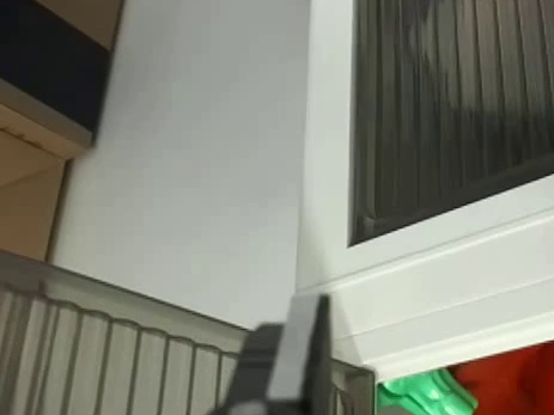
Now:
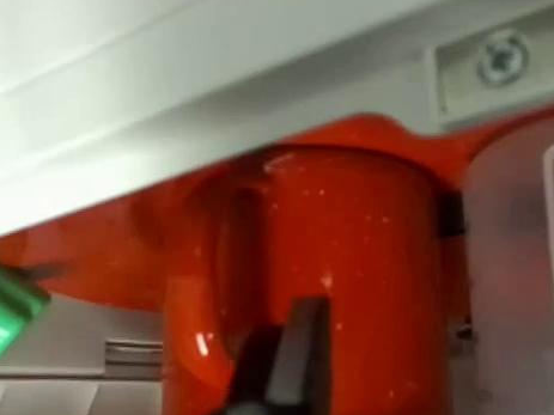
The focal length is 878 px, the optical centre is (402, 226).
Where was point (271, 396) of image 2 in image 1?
on the gripper
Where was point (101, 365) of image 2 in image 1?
out of view
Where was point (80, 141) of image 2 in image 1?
out of view
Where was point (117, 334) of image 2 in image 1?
out of view
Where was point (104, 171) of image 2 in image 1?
out of view
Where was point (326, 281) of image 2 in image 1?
out of view
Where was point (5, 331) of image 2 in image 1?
out of view
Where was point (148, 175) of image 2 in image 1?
out of view
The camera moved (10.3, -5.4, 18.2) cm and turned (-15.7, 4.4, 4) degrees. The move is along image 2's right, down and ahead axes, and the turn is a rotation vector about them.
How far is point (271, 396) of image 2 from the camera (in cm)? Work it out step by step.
In image 1: it moves with the camera, so can't triangulate
Estimated depth: about 12.2 cm
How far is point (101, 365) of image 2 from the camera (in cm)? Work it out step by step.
In image 1: out of view, so can't triangulate
Estimated depth: about 31.8 cm
